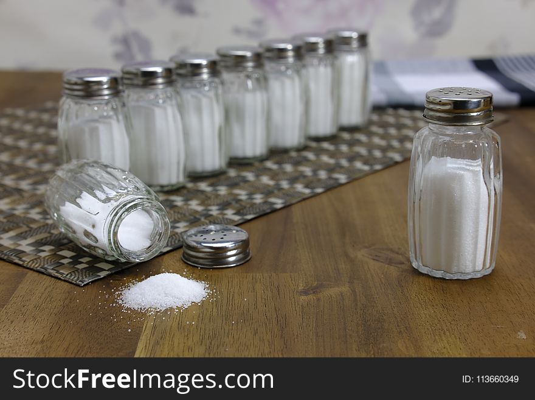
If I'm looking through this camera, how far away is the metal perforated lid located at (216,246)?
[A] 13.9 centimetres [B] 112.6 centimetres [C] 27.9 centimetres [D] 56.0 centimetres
[D] 56.0 centimetres
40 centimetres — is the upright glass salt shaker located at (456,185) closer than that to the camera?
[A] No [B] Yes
[A] No
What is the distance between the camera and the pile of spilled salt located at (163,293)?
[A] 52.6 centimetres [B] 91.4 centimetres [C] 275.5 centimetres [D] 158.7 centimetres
[A] 52.6 centimetres
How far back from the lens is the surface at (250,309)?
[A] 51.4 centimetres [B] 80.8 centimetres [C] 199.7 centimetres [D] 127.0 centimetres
[A] 51.4 centimetres
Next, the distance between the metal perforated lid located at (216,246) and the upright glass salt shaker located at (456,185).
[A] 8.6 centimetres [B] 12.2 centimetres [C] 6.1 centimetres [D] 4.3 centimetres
[B] 12.2 centimetres
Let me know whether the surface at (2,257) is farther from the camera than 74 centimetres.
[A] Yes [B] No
[B] No
